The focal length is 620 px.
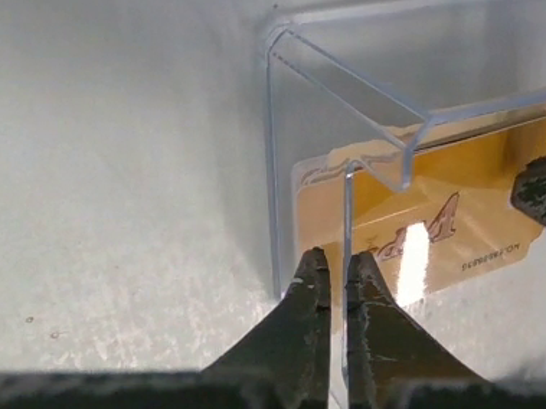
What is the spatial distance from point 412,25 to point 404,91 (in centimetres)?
1.9

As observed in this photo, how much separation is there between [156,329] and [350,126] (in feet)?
0.255

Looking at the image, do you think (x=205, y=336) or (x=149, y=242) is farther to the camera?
(x=205, y=336)

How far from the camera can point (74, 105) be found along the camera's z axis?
138 millimetres

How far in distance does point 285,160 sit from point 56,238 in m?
0.059

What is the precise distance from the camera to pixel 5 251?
0.148 metres

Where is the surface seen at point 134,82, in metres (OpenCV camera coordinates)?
(-0.030, -0.027, 0.141)

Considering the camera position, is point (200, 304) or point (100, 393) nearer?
point (100, 393)

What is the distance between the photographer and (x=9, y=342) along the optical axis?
160 millimetres

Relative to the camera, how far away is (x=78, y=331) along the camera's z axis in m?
0.167

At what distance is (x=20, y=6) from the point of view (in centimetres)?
12.4

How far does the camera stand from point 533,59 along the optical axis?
18.8 centimetres

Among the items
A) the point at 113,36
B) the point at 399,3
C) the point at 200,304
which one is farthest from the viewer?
the point at 200,304

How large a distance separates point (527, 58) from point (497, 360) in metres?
0.143

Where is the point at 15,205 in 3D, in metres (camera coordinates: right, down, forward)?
(-0.056, 0.000, 0.144)

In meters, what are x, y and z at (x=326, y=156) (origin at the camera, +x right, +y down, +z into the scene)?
(0.015, -0.013, 0.171)

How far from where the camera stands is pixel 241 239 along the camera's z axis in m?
0.174

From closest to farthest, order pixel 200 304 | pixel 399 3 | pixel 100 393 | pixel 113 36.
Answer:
pixel 100 393 → pixel 113 36 → pixel 399 3 → pixel 200 304

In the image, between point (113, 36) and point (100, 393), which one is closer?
point (100, 393)

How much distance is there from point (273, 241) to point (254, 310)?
24mm

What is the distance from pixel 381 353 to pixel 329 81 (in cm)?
9.4

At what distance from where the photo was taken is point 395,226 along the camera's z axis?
168 mm

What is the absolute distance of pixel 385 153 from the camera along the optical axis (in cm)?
16.1
